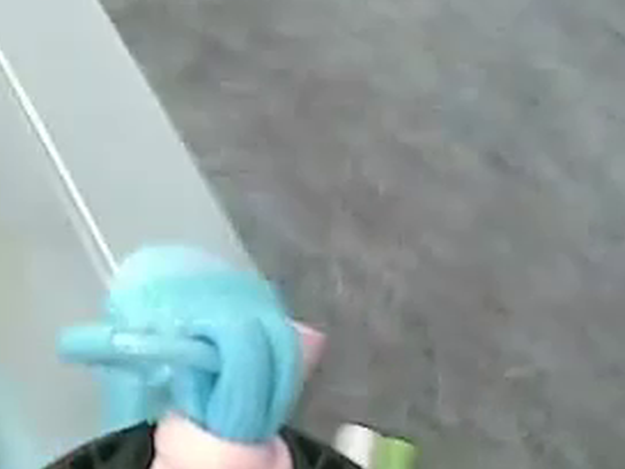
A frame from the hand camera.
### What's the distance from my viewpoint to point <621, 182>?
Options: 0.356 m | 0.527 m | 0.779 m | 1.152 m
0.356 m

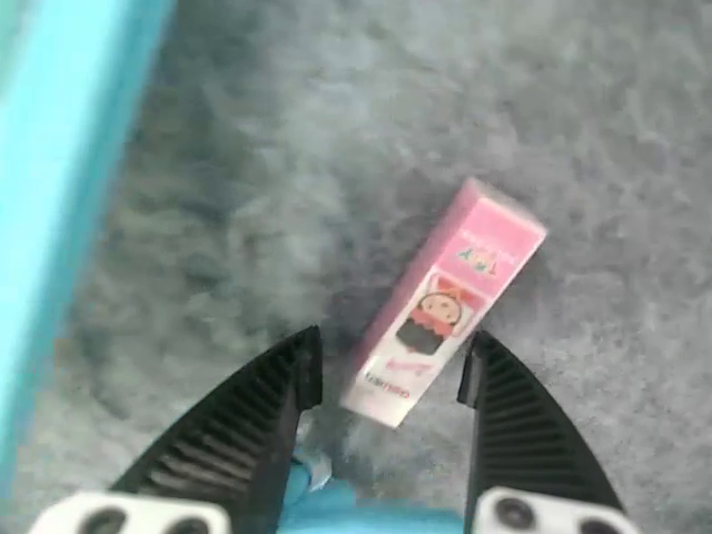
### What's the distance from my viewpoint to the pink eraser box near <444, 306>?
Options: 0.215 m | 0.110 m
0.110 m

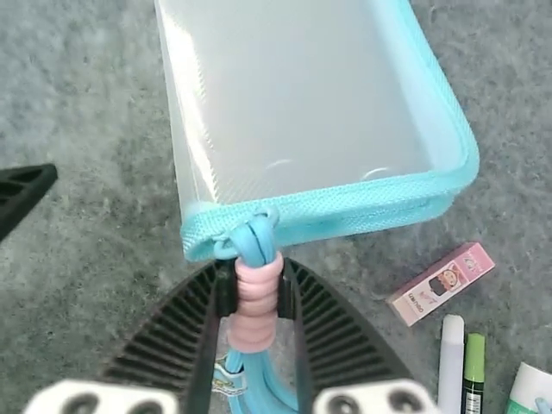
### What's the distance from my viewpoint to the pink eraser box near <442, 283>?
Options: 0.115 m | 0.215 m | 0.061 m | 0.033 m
0.215 m

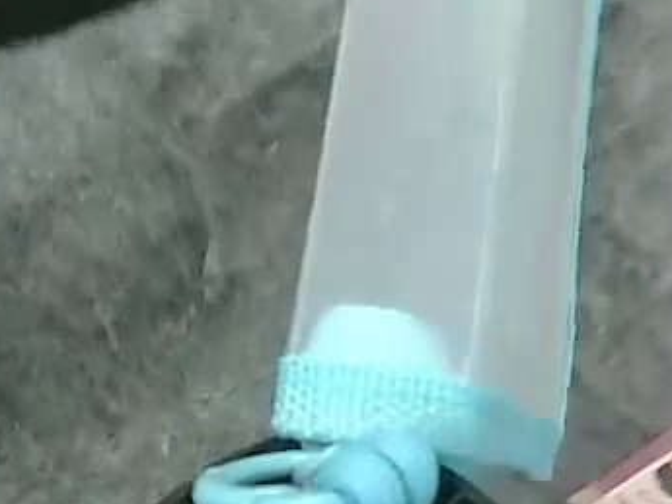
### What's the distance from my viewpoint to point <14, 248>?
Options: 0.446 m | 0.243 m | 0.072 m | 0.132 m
0.243 m

